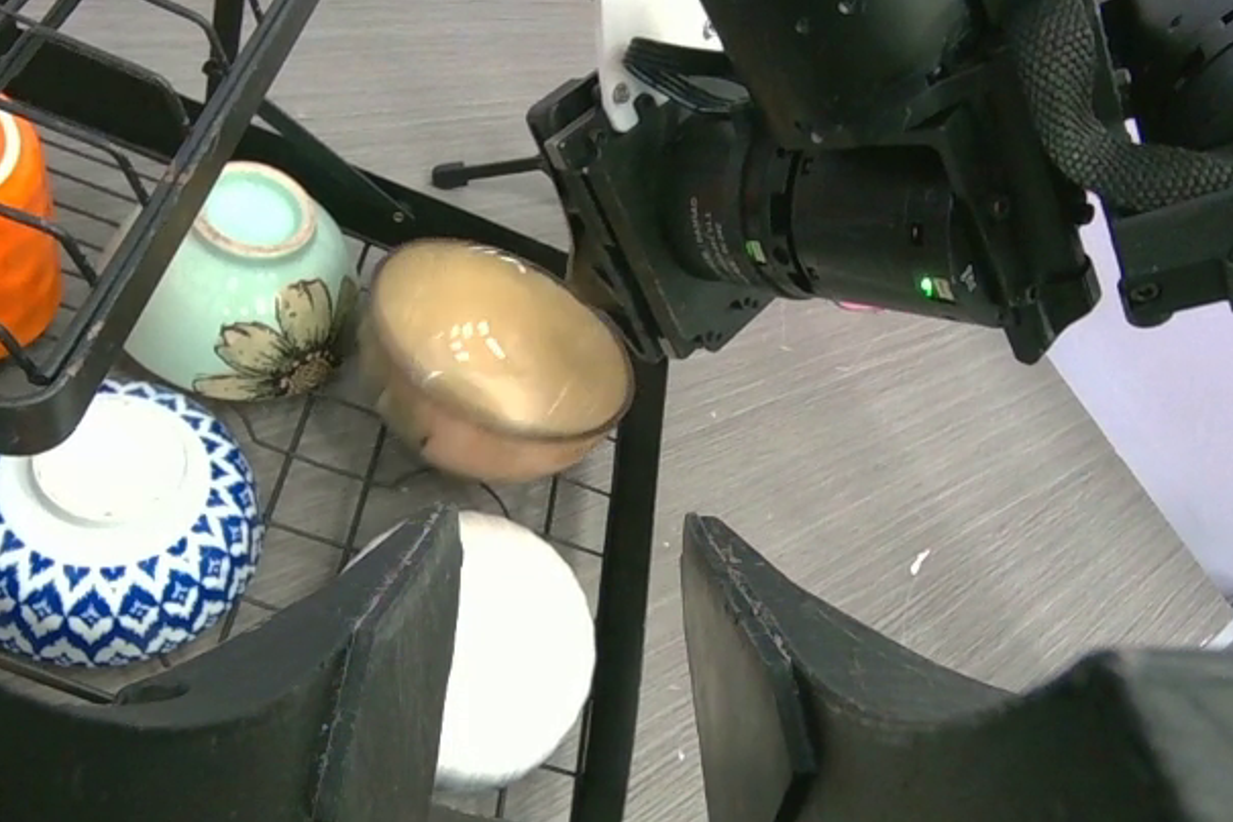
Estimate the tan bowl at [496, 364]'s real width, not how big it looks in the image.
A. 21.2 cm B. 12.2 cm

B

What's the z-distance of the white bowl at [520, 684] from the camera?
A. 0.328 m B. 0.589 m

A

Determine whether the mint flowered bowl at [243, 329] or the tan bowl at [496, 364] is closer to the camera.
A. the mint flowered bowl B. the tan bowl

A

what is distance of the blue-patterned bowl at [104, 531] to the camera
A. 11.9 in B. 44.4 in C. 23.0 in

A

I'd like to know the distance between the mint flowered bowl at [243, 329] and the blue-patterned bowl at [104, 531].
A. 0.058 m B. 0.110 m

B

